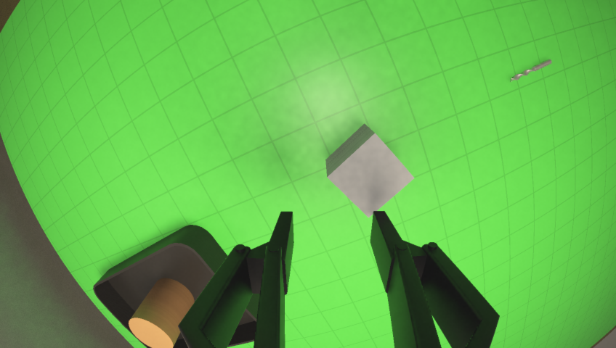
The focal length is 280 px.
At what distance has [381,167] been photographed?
17.0 centimetres

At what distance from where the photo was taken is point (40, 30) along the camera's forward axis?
0.173 metres

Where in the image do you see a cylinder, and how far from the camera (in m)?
(161, 314), 0.212 m

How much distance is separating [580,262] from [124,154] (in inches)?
22.88

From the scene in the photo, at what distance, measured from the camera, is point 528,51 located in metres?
0.172

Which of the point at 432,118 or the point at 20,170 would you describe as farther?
the point at 20,170

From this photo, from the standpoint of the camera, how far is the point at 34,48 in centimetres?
18.0

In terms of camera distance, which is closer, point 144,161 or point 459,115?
point 459,115

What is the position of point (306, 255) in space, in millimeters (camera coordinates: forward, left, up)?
(241, 1, -73)

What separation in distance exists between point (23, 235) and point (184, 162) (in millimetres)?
377

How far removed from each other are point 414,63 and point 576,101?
195mm

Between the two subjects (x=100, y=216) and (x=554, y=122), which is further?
(x=100, y=216)

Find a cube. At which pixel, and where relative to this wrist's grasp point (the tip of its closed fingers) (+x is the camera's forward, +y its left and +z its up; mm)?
(367,170), offset (13, -23, 33)

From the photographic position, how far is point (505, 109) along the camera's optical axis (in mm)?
190

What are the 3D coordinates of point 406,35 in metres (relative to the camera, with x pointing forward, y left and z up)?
(0.178, -0.073, 0.103)

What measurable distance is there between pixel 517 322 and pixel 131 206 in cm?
51.4

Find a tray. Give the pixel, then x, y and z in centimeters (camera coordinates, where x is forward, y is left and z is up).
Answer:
[173, 267], at (25.1, 13.9, -9.7)

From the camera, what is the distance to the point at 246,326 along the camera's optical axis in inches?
10.47

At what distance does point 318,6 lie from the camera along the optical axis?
0.175 m

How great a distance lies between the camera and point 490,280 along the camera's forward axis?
0.249 metres
